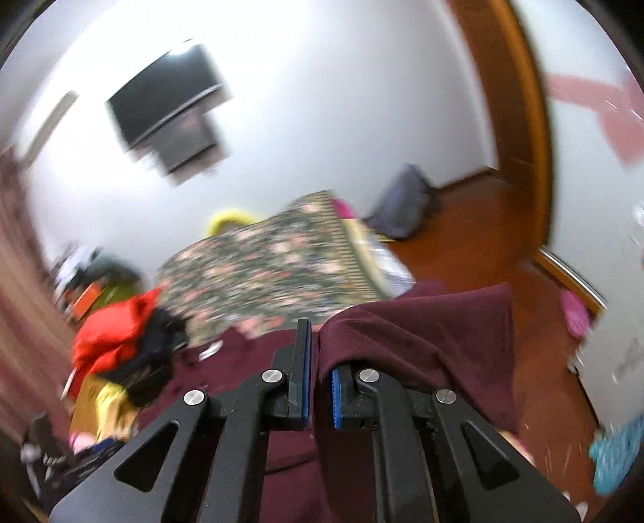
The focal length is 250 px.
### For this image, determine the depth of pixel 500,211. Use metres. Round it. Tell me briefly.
Judging by eye, pixel 500,211 is 1.2m from the camera.

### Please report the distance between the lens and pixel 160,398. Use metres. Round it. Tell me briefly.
In this image, the depth of pixel 160,398 is roughly 0.4m.

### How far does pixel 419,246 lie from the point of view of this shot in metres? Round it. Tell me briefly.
The depth of pixel 419,246 is 1.3m.

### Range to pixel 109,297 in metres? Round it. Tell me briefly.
Pixel 109,297 lies at roughly 1.3m from the camera.

